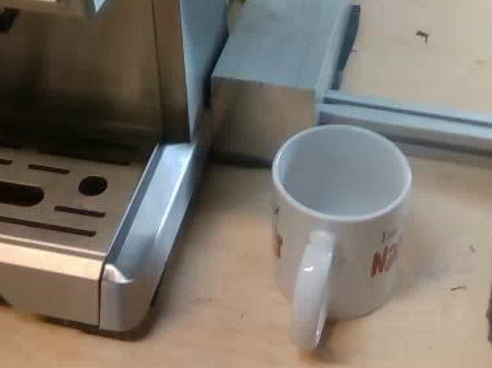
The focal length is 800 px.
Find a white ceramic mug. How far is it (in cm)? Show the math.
Pixel: (349, 193)
Edge pixels: (339, 124), (347, 319)
Span in pixels = √((347 − 339)² + (319 − 124)²) = 195 px
Actual span ≈ 12.1 cm
Depth = focal length × actual span ÷ span in pixels = 800 × 12.1 ÷ 195 = 49.6 cm
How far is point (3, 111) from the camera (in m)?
0.589
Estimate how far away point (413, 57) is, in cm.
72.6
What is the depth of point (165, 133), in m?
0.564
